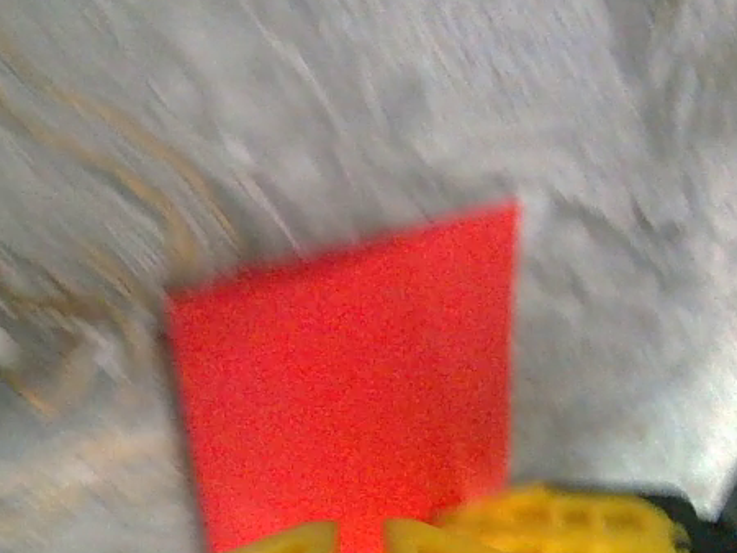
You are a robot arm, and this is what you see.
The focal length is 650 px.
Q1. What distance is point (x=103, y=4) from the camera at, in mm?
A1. The distance from the camera to point (x=103, y=4) is 97 millimeters.

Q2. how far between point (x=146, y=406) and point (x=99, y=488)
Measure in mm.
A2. The straight-line distance between point (x=146, y=406) and point (x=99, y=488) is 17 millimeters.

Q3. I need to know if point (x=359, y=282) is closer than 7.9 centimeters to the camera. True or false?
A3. false

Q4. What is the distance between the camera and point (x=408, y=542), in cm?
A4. Point (x=408, y=542) has a depth from the camera of 7.9 centimeters.

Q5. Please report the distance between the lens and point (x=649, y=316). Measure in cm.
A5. The z-distance from the camera to point (x=649, y=316) is 23.0 centimeters.

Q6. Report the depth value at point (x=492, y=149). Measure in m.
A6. From where the picture was taken, point (x=492, y=149) is about 0.157 meters away.

